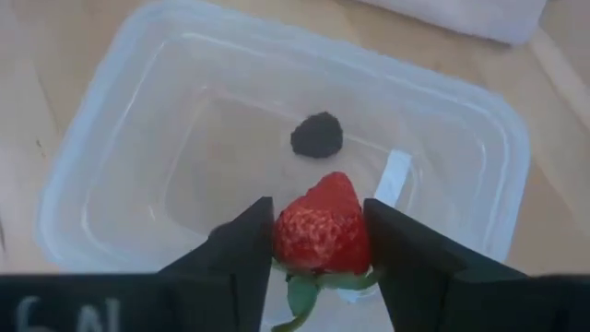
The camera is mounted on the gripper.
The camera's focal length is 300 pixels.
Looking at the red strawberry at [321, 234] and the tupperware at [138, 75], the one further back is the tupperware.
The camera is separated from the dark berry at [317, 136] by one hundred fifty millimetres.
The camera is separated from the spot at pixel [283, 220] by ninety-three millimetres.
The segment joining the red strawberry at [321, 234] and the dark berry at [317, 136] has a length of seventy-one millimetres.
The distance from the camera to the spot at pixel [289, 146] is one hundred sixty-eight millimetres.
